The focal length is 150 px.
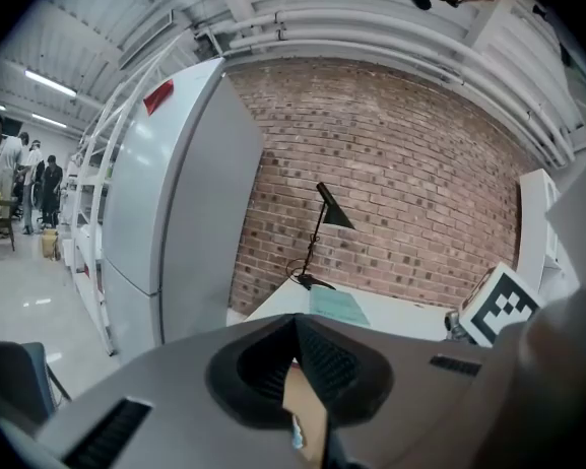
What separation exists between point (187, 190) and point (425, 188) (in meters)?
1.20

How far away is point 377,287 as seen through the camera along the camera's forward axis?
0.78 m

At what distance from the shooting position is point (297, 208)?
883mm

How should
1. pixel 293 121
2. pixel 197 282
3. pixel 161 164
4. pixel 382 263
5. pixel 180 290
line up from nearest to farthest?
pixel 161 164 < pixel 180 290 < pixel 197 282 < pixel 382 263 < pixel 293 121

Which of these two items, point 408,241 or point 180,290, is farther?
point 408,241

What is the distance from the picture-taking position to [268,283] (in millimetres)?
900

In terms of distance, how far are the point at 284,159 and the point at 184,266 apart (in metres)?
0.80

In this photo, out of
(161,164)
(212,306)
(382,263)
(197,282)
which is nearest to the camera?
(161,164)

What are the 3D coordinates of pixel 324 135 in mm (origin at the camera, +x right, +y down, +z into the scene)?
(198, -626, 867)

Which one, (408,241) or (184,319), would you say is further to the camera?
(408,241)

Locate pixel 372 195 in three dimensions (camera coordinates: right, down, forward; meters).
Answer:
(0.450, -0.226, 0.808)

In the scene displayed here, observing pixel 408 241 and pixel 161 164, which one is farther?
pixel 408 241

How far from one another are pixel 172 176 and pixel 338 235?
78.9 centimetres

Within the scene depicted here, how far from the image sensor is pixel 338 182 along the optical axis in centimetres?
84.5

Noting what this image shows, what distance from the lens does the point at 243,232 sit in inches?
36.98

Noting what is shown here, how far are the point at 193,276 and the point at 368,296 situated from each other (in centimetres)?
83.0

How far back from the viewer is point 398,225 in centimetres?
77.5

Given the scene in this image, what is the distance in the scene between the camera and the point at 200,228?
547 mm

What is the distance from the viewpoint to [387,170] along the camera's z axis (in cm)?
79.4

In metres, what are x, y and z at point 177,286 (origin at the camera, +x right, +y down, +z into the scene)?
(-0.428, 0.190, 0.468)

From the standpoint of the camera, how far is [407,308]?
62.4cm

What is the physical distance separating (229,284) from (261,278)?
0.657ft

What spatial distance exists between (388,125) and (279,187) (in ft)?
2.73
